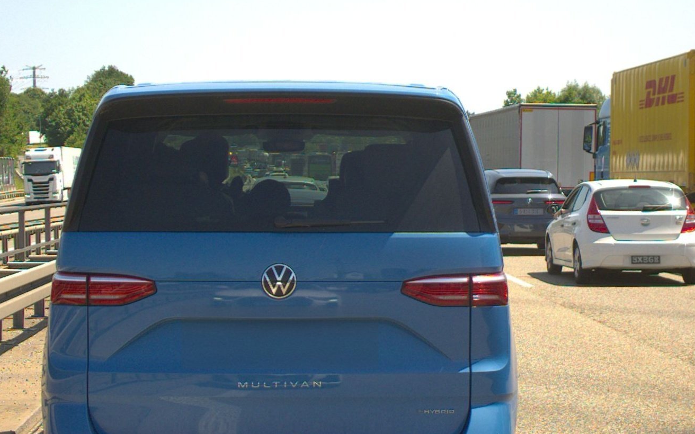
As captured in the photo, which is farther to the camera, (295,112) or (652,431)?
(652,431)

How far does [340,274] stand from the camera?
6797 mm

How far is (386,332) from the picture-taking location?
686 centimetres

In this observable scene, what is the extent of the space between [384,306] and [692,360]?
28.8 ft

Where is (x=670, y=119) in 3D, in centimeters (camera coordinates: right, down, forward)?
(675, -204, 3812)

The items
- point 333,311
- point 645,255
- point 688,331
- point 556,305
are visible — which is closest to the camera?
point 333,311

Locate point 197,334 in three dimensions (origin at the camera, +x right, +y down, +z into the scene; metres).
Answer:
(-0.57, 0.44, 6.84)

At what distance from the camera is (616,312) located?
2016cm

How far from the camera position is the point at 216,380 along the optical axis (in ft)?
22.2

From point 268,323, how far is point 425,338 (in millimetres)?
594

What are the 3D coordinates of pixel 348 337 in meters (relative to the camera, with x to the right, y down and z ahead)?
(0.00, 0.45, 6.83)

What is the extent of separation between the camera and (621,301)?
72.2ft

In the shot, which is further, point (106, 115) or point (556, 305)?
point (556, 305)

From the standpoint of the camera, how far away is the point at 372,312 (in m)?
6.78

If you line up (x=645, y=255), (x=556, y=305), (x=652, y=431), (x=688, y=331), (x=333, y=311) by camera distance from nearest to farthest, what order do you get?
(x=333, y=311) < (x=652, y=431) < (x=688, y=331) < (x=556, y=305) < (x=645, y=255)

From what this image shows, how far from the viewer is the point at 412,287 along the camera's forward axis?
6.78 meters

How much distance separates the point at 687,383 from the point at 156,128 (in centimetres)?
726

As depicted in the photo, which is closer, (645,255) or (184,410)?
(184,410)

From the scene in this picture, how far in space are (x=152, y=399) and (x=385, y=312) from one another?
935 millimetres

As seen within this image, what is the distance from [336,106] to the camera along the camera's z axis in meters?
6.77

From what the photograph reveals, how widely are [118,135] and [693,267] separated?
19.3 m

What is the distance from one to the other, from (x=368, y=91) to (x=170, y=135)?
36.3 inches

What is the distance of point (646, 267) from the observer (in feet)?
82.5
